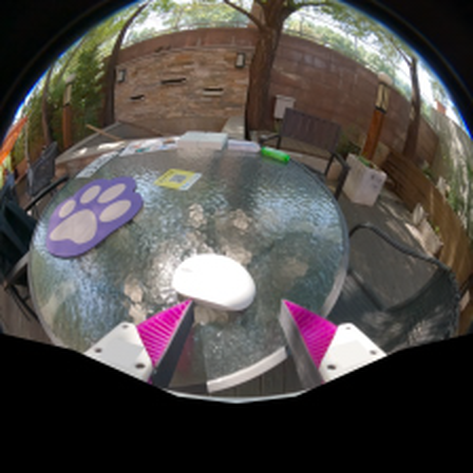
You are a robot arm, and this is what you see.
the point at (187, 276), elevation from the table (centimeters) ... 2
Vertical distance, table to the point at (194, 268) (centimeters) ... 2
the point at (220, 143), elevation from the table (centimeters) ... 2
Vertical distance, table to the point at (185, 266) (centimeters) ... 2
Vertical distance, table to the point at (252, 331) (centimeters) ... 0
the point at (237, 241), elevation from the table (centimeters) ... 0
